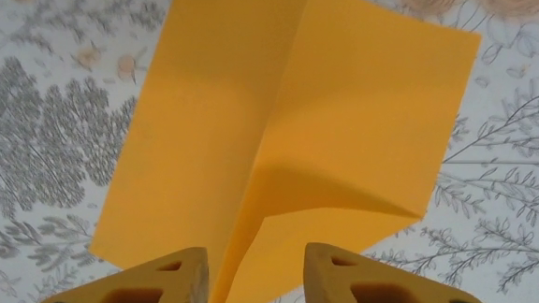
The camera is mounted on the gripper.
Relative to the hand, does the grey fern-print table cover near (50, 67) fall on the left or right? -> left
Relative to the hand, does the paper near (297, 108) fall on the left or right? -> right
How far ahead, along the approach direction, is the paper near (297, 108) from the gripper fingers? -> 4.8 inches
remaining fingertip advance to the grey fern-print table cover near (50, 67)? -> 6.4 inches
